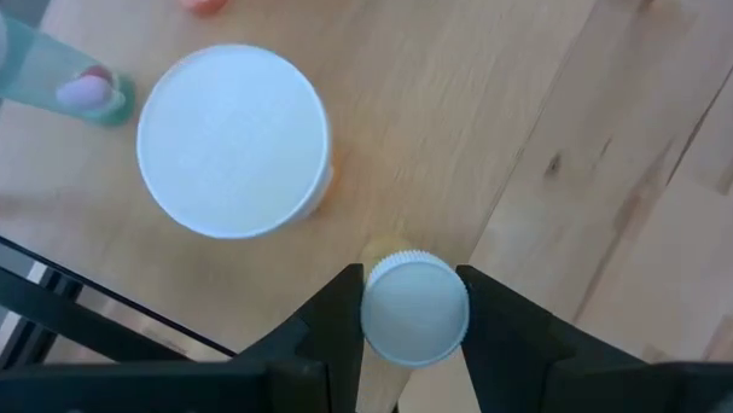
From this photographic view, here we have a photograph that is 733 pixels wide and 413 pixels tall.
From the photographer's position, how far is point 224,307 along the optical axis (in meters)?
0.153

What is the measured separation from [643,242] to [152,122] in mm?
333

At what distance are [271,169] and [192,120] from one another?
2.1cm

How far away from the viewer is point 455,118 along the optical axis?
0.152m

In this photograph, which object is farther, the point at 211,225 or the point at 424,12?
the point at 424,12

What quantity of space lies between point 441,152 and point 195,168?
0.094 metres

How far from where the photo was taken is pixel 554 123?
294mm

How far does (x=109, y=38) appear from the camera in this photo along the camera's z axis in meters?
0.156

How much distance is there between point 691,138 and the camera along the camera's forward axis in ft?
0.955

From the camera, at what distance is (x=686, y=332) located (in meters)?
0.290

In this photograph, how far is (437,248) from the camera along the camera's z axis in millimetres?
151

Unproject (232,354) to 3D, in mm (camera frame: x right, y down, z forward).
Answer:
(-53, 58, 154)

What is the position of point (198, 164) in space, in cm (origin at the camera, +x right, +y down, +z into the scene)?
(-3.7, -0.9, 8.8)

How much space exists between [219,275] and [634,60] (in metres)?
0.327

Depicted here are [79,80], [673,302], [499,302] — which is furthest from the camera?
[673,302]

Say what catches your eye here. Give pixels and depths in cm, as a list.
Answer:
- larger orange bottle (233, 140): 8.8 cm
- small yellow bottle (413, 309): 8.7 cm

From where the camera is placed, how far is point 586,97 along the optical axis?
0.963ft

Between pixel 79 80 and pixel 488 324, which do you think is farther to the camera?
pixel 79 80
